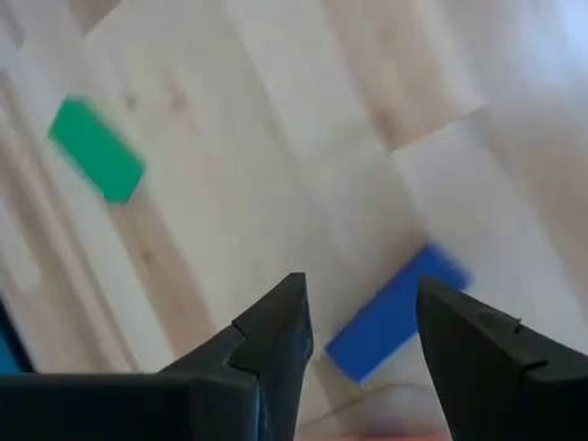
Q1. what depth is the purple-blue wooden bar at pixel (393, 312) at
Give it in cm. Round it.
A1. 18 cm

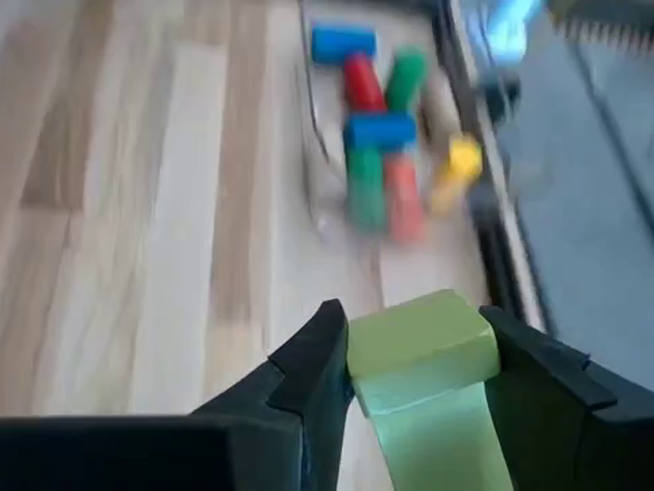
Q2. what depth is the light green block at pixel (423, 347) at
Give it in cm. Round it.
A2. 9 cm

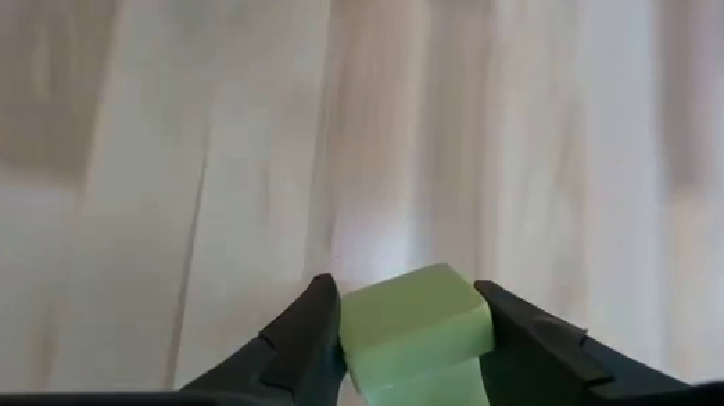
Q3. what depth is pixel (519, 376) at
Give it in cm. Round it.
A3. 7 cm

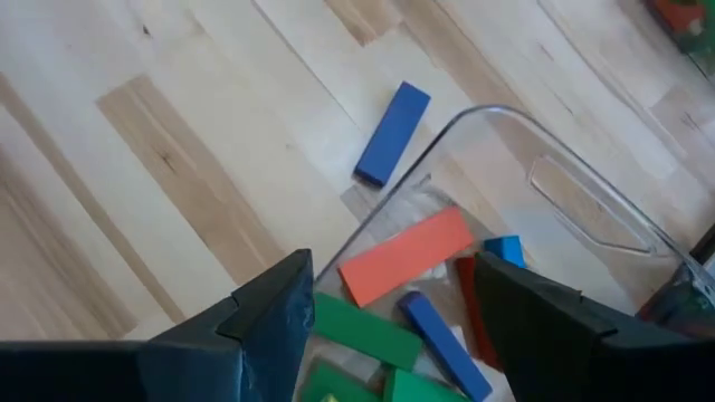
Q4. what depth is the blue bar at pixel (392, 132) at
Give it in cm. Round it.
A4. 26 cm

